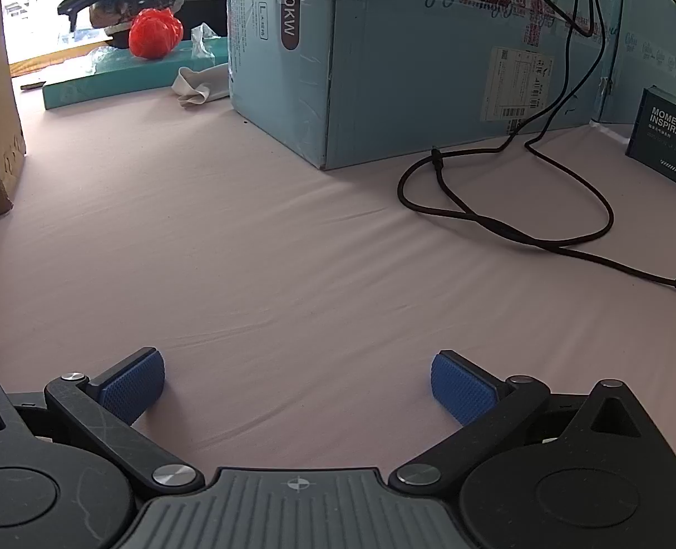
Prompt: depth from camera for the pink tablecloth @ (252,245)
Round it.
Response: 22 cm

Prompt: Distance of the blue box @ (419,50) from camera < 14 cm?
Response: No

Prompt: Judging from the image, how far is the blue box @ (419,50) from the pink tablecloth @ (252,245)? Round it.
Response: 19 cm

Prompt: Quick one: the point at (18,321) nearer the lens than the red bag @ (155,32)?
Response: Yes

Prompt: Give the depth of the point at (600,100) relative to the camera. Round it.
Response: 50 cm

